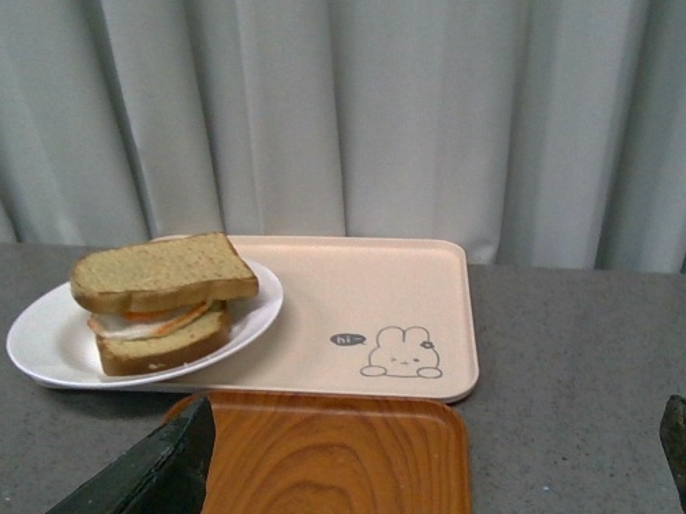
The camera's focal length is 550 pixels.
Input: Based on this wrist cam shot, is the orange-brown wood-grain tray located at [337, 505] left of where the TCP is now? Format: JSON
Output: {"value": true}
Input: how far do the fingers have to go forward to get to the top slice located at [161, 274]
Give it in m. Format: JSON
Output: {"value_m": 0.313}
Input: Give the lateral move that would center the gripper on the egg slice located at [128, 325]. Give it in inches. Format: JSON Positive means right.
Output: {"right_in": -8.4}
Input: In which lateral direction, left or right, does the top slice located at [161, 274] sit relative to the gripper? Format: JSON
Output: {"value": "left"}
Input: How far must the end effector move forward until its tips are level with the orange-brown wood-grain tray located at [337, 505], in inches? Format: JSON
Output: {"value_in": 6.1}
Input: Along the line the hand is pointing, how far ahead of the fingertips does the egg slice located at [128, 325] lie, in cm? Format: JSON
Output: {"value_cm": 28.6}
